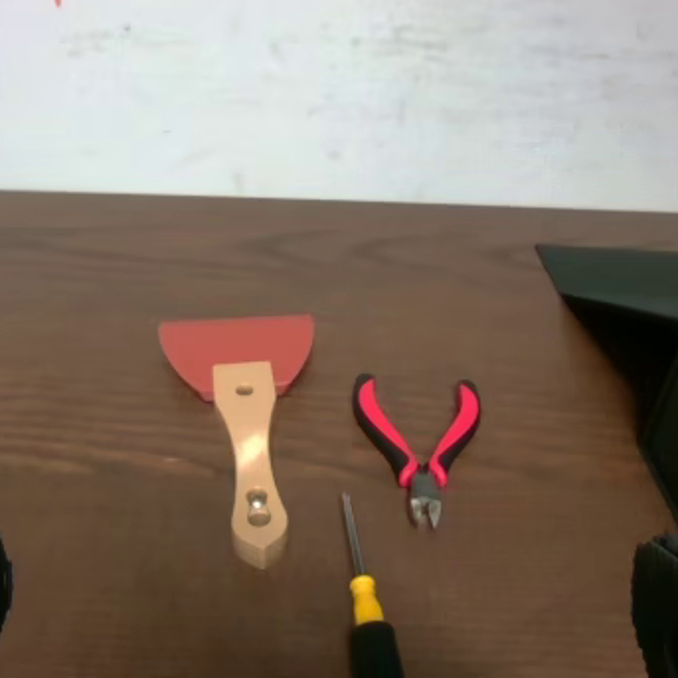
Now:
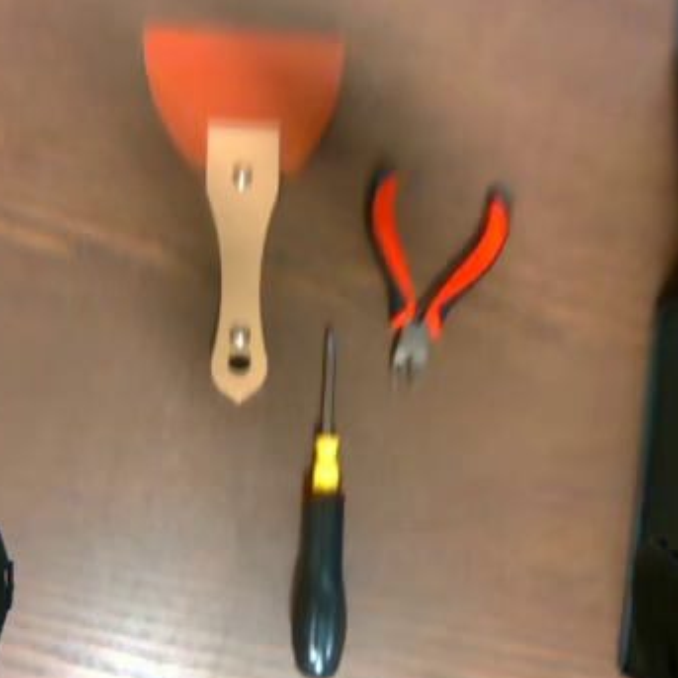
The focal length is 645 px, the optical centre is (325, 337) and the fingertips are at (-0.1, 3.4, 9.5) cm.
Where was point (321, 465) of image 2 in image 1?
[359, 601]
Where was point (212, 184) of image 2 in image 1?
[220, 401]
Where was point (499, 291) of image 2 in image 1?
[491, 450]
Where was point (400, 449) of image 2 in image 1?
[441, 588]
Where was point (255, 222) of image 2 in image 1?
[260, 418]
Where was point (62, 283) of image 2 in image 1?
[86, 493]
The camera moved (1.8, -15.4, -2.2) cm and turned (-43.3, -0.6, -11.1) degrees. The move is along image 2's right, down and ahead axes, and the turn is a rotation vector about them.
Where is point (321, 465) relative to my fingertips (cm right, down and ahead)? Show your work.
Same point in image 1: (359, 601)
Lens distortion: small
Without the rotation = (359, 601) rotated by (43.3, 0.6, 11.1) degrees = (364, 95)
Shift in y = 95 - 465 = -370 px
Pixels from centre = 95 - 337 = -242 px
Depth = (focal length * move down - pixels from centre * move ahead) / shift = (645 * (-15.4) - (-242) * (-2.2)) / (-370) = (-9933 - 532.4) / (-370) = -10465.4 / (-370) = 28.3 cm
Right of the camera = (x - centre x) * depth / focal length = (321 - 325) * 28.3 / 645 = -0.2 cm
Down from the camera = (y - centre y) * depth / focal length = (465 - 337) * 28.3 / 645 = 5.6 cm
Offset = (right, down, depth) - fingertips = (-0.2, 5.6, 28.3) - (-0.1, 3.4, 9.5) = (-0.1, 2.2, 18.8) cm
Between the fingers? no
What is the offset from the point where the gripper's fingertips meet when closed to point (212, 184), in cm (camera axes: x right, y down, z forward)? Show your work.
Same point in image 1: (220, 401)
Lens distortion: small
Without the rotation = (220, 401) rotated by (43.3, 0.6, 11.1) degrees = (245, -187)
Shift in y = -187 - 184 = -371 px
Pixels from centre = -187 - 337 = -524 px
Depth = (focal length * move down - pixels from centre * move ahead) / shift = (645 * (-15.4) - (-524) * (-2.2)) / (-371) = (-9933 - 1152.8) / (-371) = -11085.8 / (-371) = 29.9 cm
Right of the camera = (x - centre x) * depth / focal length = (212 - 325) * 29.9 / 645 = -5.2 cm
Down from the camera = (y - centre y) * depth / focal length = (184 - 337) * 29.9 / 645 = -7.1 cm
Offset = (right, down, depth) - fingertips = (-5.2, -7.1, 29.9) - (-0.1, 3.4, 9.5) = (-5.1, -10.5, 20.4) cm
Between the fingers? no
